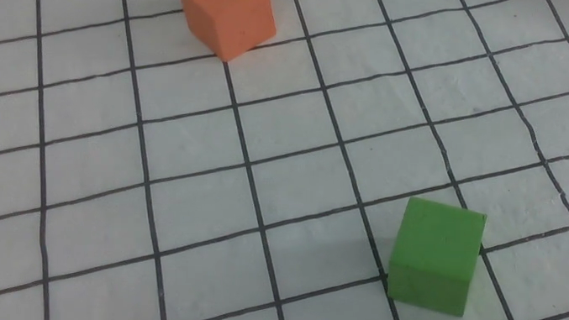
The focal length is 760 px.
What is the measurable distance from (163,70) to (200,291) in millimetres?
149

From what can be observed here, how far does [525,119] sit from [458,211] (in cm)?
10.9

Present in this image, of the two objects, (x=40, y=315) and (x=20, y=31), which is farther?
(x=20, y=31)

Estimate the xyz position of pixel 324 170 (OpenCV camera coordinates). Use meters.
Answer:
(0.021, 0.006, 0.405)

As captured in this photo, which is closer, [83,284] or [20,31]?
[83,284]

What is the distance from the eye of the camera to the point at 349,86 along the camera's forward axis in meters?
0.441

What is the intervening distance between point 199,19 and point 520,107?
19.2cm

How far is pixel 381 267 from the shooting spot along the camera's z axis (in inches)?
14.43

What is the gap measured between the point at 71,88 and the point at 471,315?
0.258 m

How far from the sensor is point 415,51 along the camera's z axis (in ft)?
1.492

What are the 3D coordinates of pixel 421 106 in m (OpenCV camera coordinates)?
(0.078, -0.031, 0.429)

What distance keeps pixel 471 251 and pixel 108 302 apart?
16.9 centimetres

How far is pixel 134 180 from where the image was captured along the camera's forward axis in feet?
1.346

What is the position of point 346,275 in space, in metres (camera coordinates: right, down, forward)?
(0.030, 0.056, 0.365)

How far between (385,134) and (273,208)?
77 millimetres

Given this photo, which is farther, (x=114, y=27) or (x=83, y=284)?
(x=114, y=27)

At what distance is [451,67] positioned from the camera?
0.445 m

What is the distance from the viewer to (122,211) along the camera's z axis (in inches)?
15.71

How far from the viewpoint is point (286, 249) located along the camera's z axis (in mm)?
377

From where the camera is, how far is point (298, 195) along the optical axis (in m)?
0.396

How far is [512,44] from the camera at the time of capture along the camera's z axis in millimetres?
453
